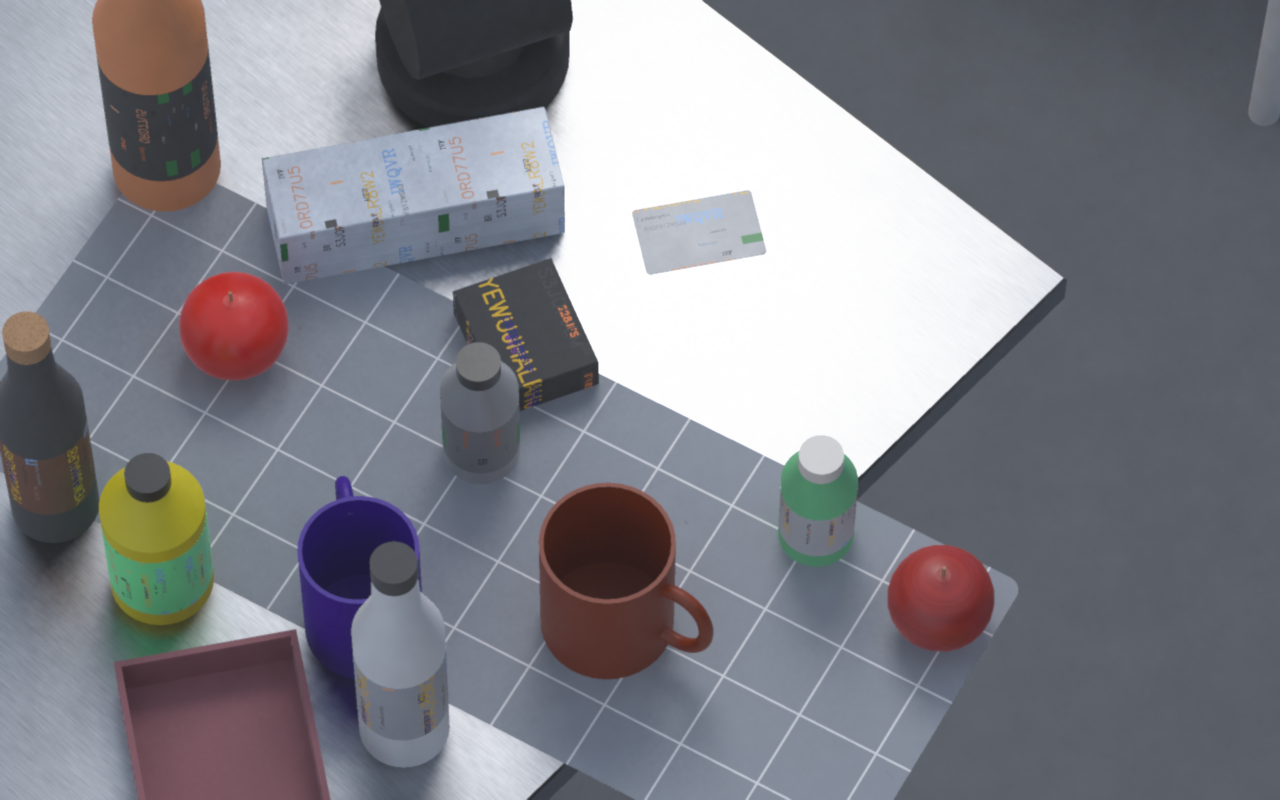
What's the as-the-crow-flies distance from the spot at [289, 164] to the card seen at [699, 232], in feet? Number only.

1

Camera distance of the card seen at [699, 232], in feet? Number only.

13

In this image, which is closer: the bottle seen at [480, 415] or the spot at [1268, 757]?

bottle seen at [480, 415]

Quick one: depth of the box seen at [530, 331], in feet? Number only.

13

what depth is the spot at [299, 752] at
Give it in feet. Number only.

12

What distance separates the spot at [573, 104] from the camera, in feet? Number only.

13

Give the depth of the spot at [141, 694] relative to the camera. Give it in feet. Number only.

12

